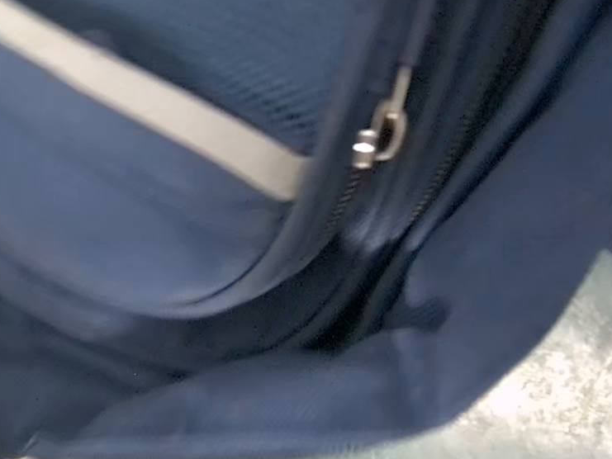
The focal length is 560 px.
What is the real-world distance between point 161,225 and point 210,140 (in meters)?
0.023

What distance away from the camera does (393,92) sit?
113 mm

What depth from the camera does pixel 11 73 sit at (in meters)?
0.126

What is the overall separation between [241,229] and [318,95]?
0.030 metres

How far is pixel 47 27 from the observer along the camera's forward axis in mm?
119

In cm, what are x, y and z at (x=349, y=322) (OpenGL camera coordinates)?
(1.1, -2.3, -14.7)

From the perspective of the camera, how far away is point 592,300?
6.12 inches

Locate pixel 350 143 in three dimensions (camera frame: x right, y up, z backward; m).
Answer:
(0.008, 0.015, -0.113)

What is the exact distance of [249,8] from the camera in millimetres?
106

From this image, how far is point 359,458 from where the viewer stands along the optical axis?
7.75 inches

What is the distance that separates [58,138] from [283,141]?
56mm

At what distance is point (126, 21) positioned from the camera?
0.114m

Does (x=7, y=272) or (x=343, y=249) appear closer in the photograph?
(x=343, y=249)

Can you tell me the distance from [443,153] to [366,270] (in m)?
0.031

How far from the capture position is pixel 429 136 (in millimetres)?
126

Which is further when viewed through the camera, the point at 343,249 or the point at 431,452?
the point at 431,452

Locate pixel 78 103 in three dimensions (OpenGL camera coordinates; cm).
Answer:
(-5.0, 2.5, -11.9)

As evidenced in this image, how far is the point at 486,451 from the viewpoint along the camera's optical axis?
0.581 ft
